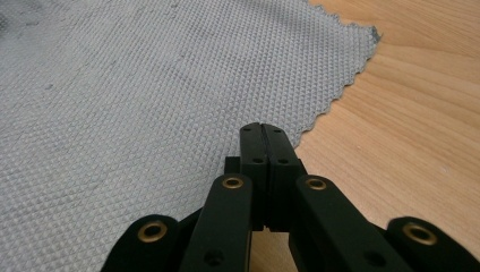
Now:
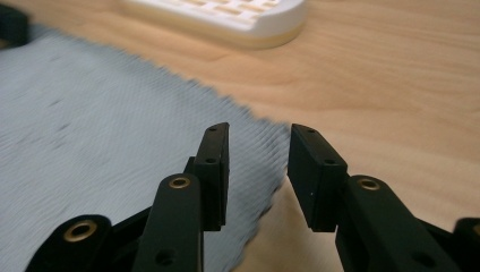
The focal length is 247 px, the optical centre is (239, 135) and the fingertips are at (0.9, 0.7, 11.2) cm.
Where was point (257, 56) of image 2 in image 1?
out of view
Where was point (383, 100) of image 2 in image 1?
[455, 47]
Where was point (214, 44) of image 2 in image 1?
out of view
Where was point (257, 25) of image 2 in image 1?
out of view
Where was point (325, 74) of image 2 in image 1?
[402, 18]
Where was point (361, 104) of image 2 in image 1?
[435, 47]
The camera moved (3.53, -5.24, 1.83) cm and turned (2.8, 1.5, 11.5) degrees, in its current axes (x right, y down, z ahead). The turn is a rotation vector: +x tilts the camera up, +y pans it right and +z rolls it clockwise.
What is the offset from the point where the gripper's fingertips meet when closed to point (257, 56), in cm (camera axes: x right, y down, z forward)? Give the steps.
Same point in image 1: out of view, so can't triangulate
Depth by eye ≈ 16.8 cm
Right of the camera = (x - centre x) * depth / focal length = (257 - 239) * 16.8 / 247 = 1.2 cm
Down from the camera = (y - centre y) * depth / focal length = (56 - 135) * 16.8 / 247 = -5.4 cm
From the fingertips = (right, down, depth) - fingertips = (1.2, -5.4, 16.8) - (0.9, 0.7, 11.2) = (0.3, -6.1, 5.6) cm
Between the fingers? no
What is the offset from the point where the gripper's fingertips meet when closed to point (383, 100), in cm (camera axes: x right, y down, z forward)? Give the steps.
Same point in image 1: (455, 47)
Lens distortion: small
With the camera's turn undone = (455, 47) rotated by (-2.8, -1.5, -11.5) degrees = (420, 23)
Disparity in y = 23 - 100 = -77 px
Pixels from centre = 23 - 135 = -112 px
Depth = (focal length * move down - pixels from centre * move ahead) / disparity = (247 * (-5.24) - (-112) * 1.83) / (-77) = (-1294.28 - (-204.96)) / (-77) = -1089.32 / (-77) = 14.1 cm
Right of the camera = (x - centre x) * depth / focal length = (383 - 239) * 14.1 / 247 = 8.2 cm
Down from the camera = (y - centre y) * depth / focal length = (100 - 135) * 14.1 / 247 = -2.0 cm
From the fingertips = (right, down, depth) - fingertips = (8.2, -2.0, 14.1) - (0.9, 0.7, 11.2) = (7.3, -2.7, 2.9) cm
Between the fingers? no
